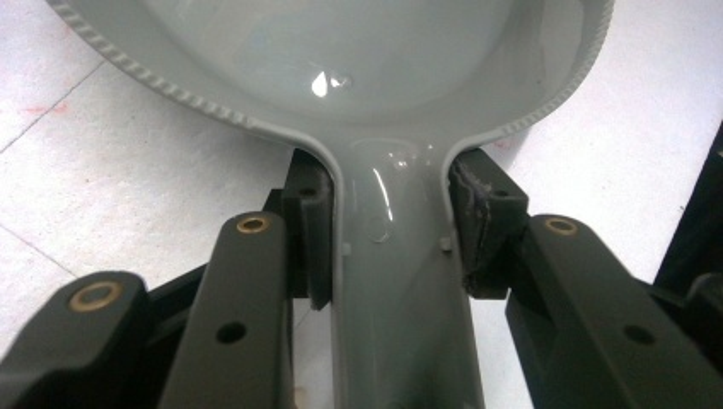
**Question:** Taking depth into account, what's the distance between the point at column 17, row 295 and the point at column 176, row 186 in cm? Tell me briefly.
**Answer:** Just about 4.6 cm.

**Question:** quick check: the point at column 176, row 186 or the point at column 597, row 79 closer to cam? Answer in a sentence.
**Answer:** The point at column 176, row 186 is nearer.

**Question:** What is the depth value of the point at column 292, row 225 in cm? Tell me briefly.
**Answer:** Estimated at 7.8 cm.

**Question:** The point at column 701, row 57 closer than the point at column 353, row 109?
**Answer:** No

